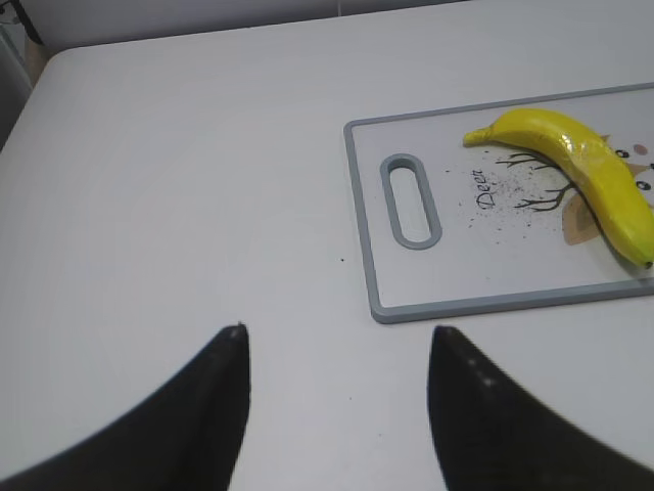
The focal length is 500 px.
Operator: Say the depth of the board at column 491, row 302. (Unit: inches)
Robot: 14.6 inches
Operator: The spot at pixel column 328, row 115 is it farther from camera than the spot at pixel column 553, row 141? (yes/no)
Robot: yes
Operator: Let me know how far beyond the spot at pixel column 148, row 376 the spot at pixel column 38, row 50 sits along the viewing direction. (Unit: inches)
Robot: 11.6 inches
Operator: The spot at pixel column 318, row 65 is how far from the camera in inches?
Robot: 23.0 inches
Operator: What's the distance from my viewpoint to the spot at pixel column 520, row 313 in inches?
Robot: 14.6 inches
